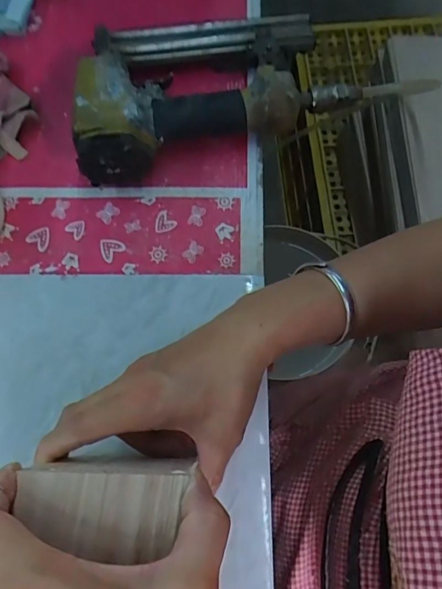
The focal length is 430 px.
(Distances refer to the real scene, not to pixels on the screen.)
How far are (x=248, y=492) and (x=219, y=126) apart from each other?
30.2 centimetres

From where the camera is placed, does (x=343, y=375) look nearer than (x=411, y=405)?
No

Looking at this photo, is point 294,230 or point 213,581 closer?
point 213,581

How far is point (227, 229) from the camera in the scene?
1.271 feet

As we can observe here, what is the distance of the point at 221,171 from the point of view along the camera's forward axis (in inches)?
16.06

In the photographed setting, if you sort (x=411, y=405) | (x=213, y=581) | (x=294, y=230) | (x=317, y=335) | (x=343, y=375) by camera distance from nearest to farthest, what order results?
1. (x=213, y=581)
2. (x=411, y=405)
3. (x=317, y=335)
4. (x=343, y=375)
5. (x=294, y=230)

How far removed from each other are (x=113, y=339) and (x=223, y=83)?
27.5 cm

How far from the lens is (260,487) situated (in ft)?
1.087

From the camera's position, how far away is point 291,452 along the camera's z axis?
1.335ft

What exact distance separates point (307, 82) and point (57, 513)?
3.090 ft

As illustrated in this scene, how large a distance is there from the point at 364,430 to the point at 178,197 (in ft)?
0.843

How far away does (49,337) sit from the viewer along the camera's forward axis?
1.162 feet

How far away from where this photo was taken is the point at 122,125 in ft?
1.133

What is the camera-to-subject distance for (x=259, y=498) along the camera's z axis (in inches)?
12.96

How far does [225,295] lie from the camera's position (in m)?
0.367

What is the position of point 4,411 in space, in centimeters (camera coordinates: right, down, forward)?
(-17.0, 9.2, 34.0)

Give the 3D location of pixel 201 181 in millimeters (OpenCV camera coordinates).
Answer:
(-18, -106, 408)

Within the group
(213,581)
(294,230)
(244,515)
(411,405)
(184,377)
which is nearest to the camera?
(213,581)

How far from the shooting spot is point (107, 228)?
39.2cm

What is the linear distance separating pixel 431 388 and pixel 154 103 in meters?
0.310

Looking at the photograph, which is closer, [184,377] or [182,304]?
[184,377]

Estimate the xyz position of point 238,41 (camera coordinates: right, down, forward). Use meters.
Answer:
(0.017, -0.241, 0.414)

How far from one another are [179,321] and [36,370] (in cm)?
12.1
